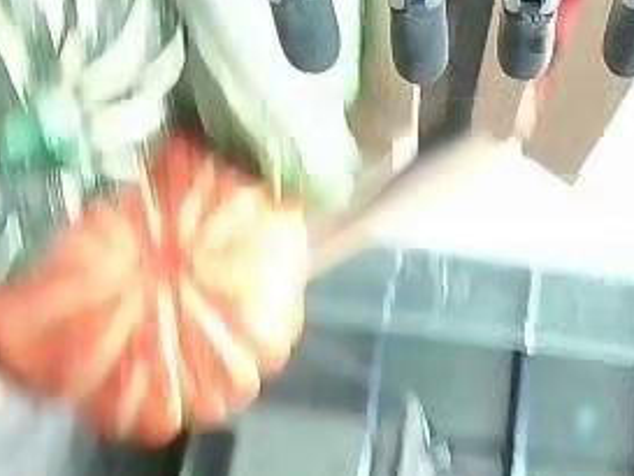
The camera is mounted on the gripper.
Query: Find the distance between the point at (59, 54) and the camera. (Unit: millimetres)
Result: about 333 millimetres
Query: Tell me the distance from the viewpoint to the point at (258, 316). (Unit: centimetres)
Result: about 52.2 centimetres
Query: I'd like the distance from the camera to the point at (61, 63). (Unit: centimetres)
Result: about 33.6 centimetres
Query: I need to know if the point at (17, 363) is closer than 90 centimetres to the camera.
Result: yes
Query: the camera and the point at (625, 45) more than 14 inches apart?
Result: no
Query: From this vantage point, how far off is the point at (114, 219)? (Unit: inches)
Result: about 18.4 inches
